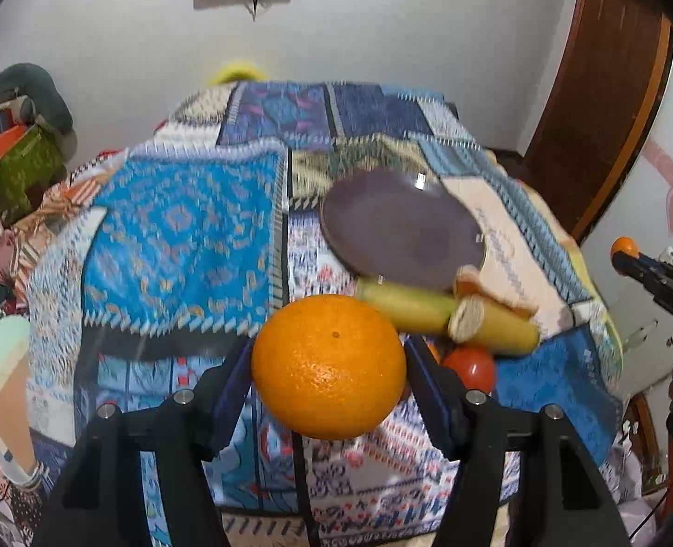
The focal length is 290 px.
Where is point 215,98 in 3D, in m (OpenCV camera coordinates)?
(-0.233, -0.337, 0.439)

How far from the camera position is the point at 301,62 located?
1043mm

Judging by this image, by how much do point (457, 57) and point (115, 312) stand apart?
1.80 m

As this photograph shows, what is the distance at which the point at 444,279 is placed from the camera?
0.905ft

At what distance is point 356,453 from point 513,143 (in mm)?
2455

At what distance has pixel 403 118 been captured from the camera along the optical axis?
517 millimetres

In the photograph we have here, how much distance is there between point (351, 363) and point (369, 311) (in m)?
0.03

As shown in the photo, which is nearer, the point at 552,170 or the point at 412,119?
the point at 412,119

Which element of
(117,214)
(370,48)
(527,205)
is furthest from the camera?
(370,48)

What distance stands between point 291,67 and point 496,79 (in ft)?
4.25

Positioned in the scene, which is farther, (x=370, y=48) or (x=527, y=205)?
(x=370, y=48)

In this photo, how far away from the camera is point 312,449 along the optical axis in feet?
0.55

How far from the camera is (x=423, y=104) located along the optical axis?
21.94 inches

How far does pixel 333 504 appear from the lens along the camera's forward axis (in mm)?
136

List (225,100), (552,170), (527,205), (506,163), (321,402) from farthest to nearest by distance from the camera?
1. (506,163)
2. (552,170)
3. (225,100)
4. (527,205)
5. (321,402)

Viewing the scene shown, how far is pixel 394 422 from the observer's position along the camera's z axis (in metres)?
0.19

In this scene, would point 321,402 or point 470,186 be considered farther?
point 470,186

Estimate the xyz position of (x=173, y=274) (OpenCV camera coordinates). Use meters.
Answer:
(-0.156, 0.002, 0.243)

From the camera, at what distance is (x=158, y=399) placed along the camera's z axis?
0.574 ft

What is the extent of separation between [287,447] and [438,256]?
0.24 m

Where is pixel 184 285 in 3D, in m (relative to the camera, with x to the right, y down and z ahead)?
(-0.137, 0.011, 0.232)

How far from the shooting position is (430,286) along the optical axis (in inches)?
10.31

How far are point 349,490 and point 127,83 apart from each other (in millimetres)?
1509
